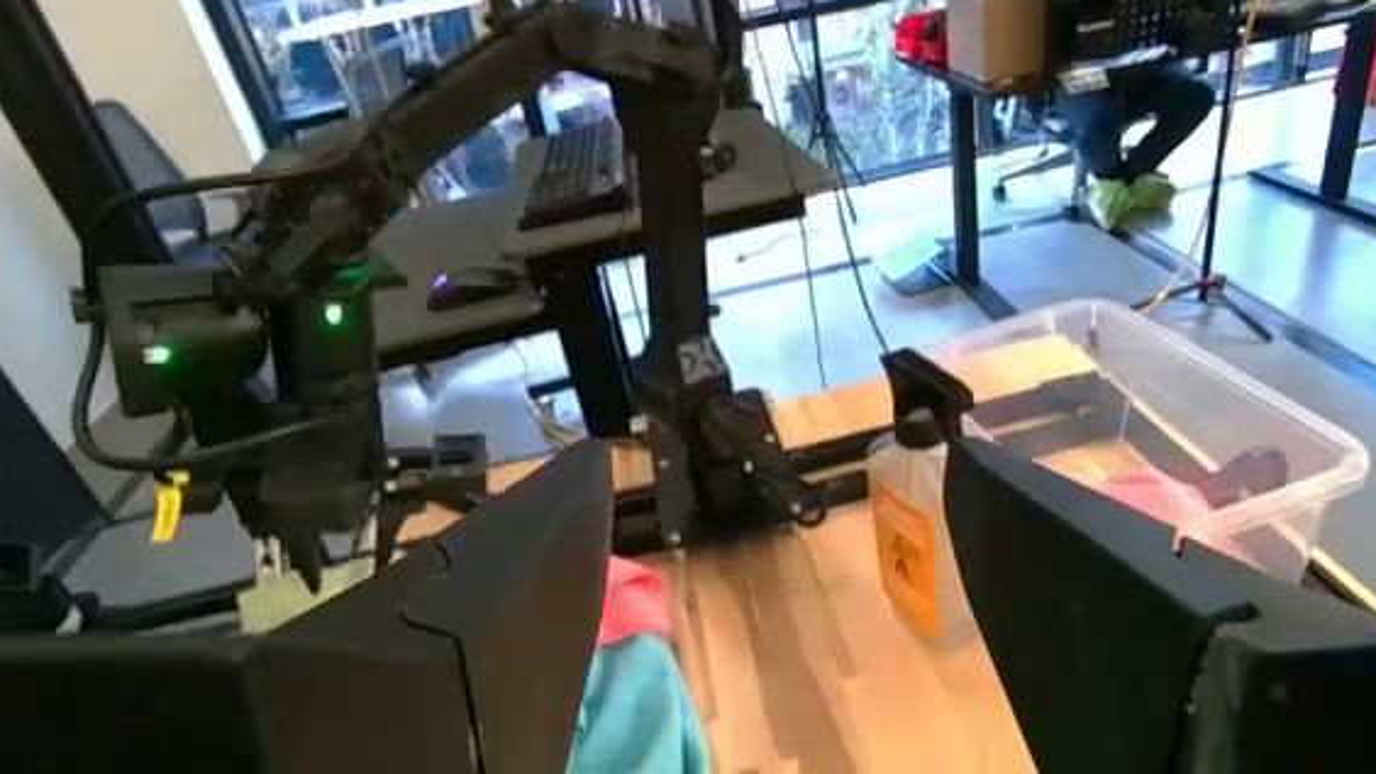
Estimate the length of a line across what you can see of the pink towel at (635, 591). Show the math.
Actual size ≈ 5.1 cm
Edges: (635, 565), (635, 633)
Apparent size = 633 − 565 = 68 px
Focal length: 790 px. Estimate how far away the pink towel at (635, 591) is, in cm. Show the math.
Distance from the camera = focal length × actual size / apparent size = 790 × 5.1 / 68 = 59.2 cm
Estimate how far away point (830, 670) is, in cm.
56.5
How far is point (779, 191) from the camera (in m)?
1.08
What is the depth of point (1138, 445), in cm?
68.2
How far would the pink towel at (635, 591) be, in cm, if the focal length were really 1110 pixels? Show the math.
Distance from the camera = focal length × actual size / apparent size = 1110 × 5.1 / 68 = 83.2 cm
